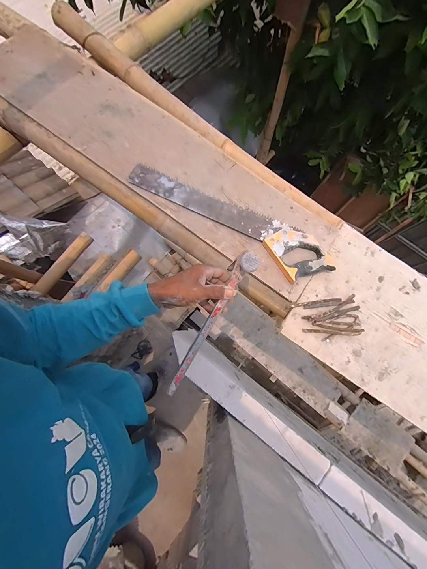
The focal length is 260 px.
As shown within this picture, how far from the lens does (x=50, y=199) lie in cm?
193.2

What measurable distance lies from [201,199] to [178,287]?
0.312 meters

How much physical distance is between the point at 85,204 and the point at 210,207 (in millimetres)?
1885

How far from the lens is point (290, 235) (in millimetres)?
603

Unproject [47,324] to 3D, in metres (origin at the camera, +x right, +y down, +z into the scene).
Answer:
(-0.236, 0.056, 0.364)

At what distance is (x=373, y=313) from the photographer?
0.601m

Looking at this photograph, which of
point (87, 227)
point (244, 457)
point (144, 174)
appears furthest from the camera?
point (87, 227)

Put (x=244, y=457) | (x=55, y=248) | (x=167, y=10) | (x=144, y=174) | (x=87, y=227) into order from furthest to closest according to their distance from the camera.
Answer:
(x=87, y=227)
(x=55, y=248)
(x=167, y=10)
(x=144, y=174)
(x=244, y=457)

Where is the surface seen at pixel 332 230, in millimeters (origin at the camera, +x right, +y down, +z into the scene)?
(296, -134, 636)

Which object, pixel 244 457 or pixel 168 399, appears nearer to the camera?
pixel 244 457

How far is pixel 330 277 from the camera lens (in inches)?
24.16

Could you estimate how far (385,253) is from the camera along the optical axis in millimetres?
645

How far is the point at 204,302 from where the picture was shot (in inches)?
18.15

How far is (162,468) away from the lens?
1308 millimetres

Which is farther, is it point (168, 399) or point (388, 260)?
point (168, 399)

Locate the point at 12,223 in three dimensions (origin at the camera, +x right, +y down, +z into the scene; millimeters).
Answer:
(-1286, -392, 1637)

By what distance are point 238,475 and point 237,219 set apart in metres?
0.514

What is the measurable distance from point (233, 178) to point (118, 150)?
291 millimetres

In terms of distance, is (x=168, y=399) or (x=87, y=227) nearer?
(x=168, y=399)

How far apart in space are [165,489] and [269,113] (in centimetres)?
272.6

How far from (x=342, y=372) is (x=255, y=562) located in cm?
39.0

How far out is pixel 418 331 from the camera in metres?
0.594

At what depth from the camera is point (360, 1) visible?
1.075 meters
